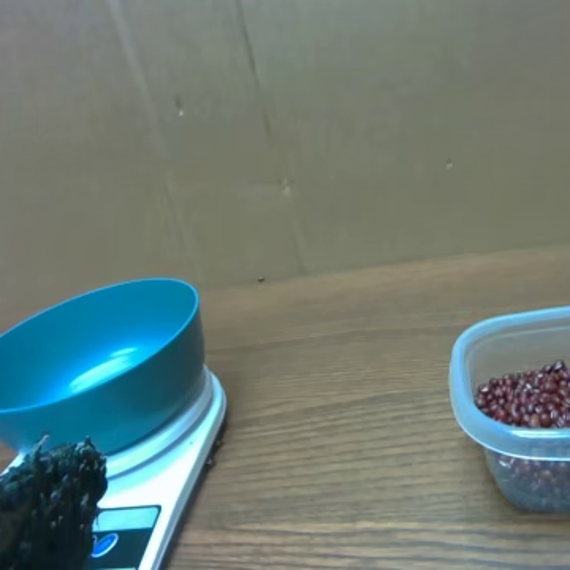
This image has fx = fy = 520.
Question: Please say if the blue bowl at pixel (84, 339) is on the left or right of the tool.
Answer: Confirmed: left.

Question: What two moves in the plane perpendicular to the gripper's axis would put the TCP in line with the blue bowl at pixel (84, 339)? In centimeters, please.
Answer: The in-plane displacement from the gripper axis to the blue bowl at pixel (84, 339) amounts to 23.2 centimeters to the left and 15.2 centimeters down.

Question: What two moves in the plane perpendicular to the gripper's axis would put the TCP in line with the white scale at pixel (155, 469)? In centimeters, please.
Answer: Go 13.6 centimeters to the left and 18.5 centimeters down.

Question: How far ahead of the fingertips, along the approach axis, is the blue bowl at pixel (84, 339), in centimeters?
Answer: 30.0 centimeters in the pointing direction.

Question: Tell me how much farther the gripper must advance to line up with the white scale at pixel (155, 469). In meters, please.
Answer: Still 0.187 meters.

